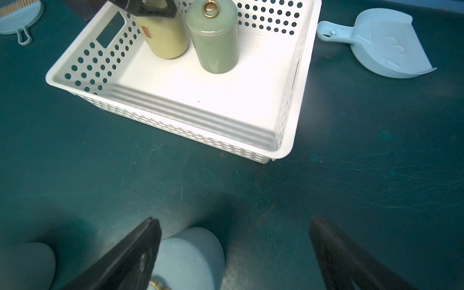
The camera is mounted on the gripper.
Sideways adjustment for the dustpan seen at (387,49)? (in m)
To line the gripper up with the dustpan seen at (387,49), it needs to move 0.290 m to the right.

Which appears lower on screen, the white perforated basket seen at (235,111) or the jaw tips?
In the camera image, the jaw tips appear lower than the white perforated basket seen at (235,111).

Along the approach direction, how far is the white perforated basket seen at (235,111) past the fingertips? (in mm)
Projected onto the approach axis, the distance from the fingertips to the white perforated basket seen at (235,111) comes to 216 mm.

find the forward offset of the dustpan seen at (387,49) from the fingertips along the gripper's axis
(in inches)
Projected onto the approach axis, the distance from the fingertips to the dustpan seen at (387,49) comes to 11.3 in.

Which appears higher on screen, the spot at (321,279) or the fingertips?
The fingertips are higher in the picture.

